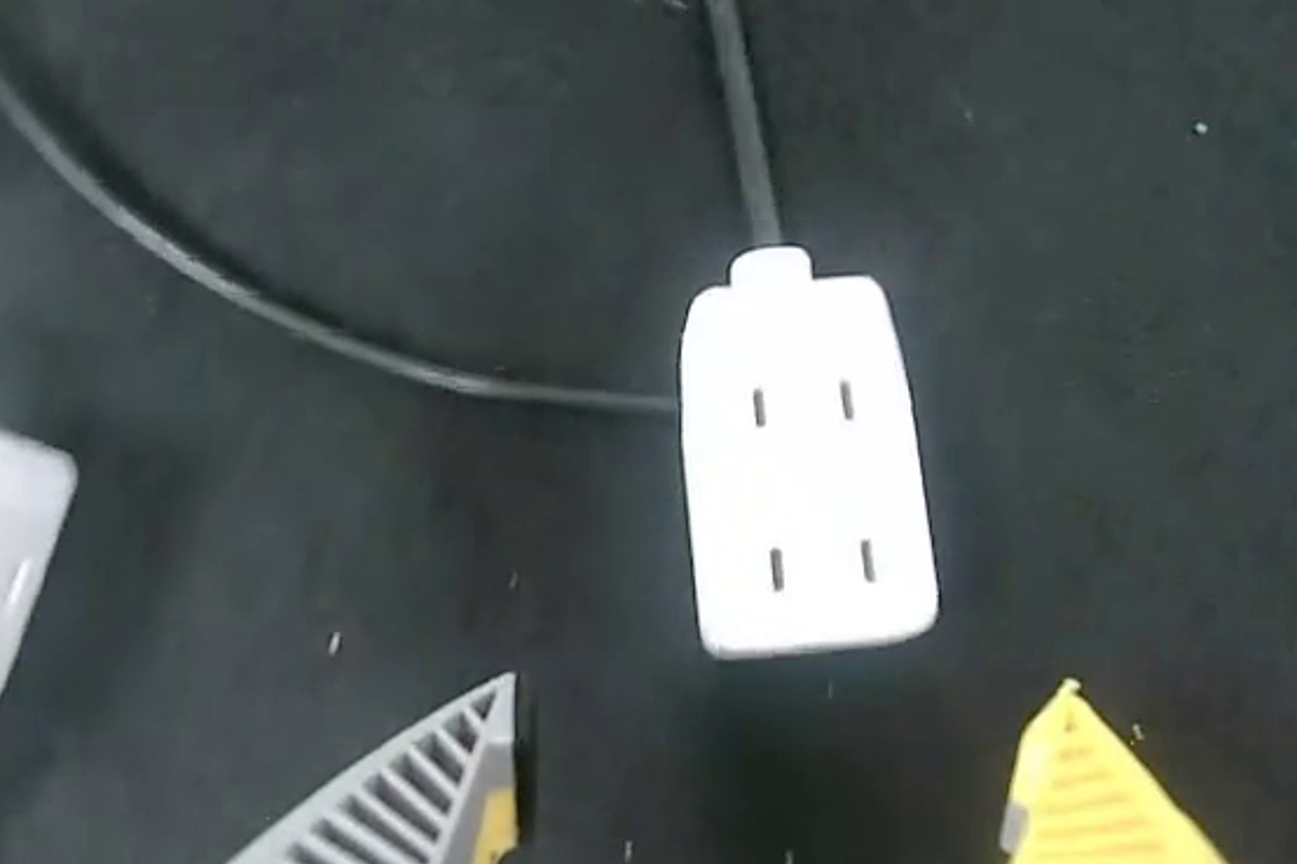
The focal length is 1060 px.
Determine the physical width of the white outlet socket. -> 31 mm.
